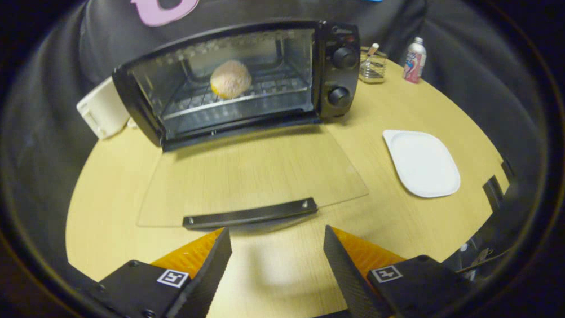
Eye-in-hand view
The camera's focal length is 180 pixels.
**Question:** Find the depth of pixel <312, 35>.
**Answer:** Roughly 18.3 cm from the viewpoint.

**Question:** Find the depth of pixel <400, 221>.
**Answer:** Roughly 19.5 cm from the viewpoint.

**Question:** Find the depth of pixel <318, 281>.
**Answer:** Roughly 15.9 cm from the viewpoint.

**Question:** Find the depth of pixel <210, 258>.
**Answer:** Roughly 9.1 cm from the viewpoint.

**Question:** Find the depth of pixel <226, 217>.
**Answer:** Roughly 19.5 cm from the viewpoint.

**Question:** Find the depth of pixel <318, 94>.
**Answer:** Roughly 26.0 cm from the viewpoint.

